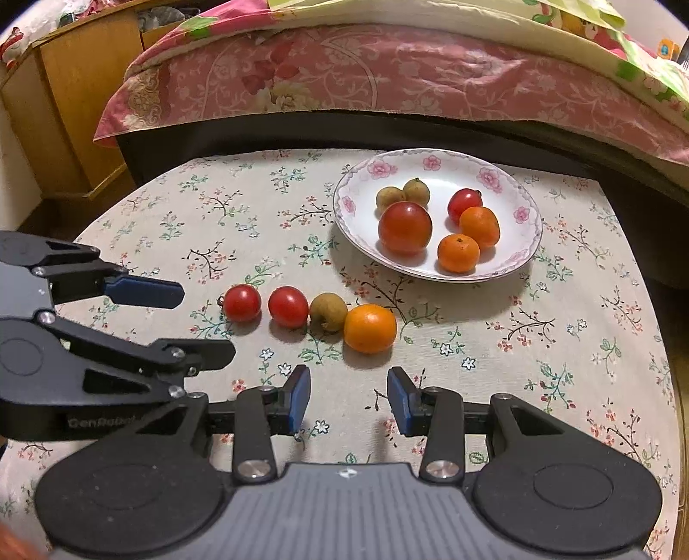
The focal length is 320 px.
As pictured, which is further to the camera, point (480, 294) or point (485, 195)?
point (485, 195)

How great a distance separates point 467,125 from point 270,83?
0.251 meters

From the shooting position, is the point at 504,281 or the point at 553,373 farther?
the point at 504,281

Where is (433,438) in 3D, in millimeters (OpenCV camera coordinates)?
(21, 34, 71)

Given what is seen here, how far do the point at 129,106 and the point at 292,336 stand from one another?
19.84 inches

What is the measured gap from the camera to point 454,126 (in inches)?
12.72

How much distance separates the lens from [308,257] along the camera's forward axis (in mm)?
274

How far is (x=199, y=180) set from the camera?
36.8 centimetres

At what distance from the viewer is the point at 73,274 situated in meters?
0.119

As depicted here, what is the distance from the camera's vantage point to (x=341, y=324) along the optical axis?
218 millimetres

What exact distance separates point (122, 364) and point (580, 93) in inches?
18.30

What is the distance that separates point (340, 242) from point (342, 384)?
13.2cm

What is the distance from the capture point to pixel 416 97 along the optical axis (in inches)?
12.18

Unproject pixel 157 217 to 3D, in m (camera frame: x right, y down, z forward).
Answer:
(-0.229, -0.098, 0.328)

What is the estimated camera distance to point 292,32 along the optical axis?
0.970 feet

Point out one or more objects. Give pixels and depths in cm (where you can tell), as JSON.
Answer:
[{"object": "wooden cabinet", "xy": [73, 99]}, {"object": "orange", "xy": [369, 328], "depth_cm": 20.0}, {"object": "white flowered plate", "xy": [521, 254], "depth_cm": 22.1}]

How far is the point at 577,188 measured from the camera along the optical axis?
30.7 cm

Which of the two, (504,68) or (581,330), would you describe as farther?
(504,68)
